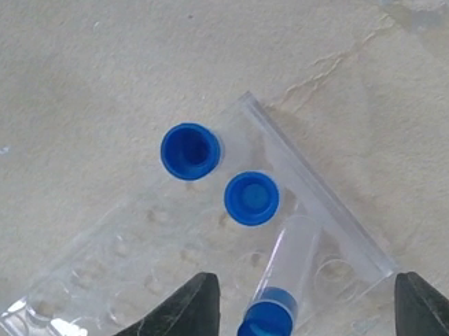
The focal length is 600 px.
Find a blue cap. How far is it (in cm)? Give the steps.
Position in the image: (191, 146)
Opposite edges: (168, 130), (210, 171)
Span in the image = √((210 − 168)² + (171 − 130)²) = 59 px
True span ≈ 1.3 cm
Depth = focal length × true span / span in the image = 600 × 1.3 / 59 = 13.2 cm
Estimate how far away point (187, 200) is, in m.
0.226
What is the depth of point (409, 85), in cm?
22.4
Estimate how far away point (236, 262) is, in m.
0.228
